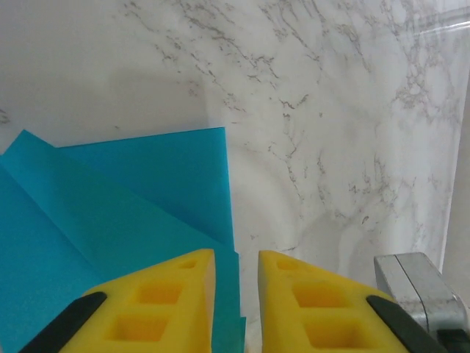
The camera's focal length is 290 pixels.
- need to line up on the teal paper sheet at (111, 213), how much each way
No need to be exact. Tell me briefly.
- Move 5 centimetres to the left and 1 centimetre up.
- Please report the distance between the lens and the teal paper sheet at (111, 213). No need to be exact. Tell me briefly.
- I'd estimate 10 centimetres.
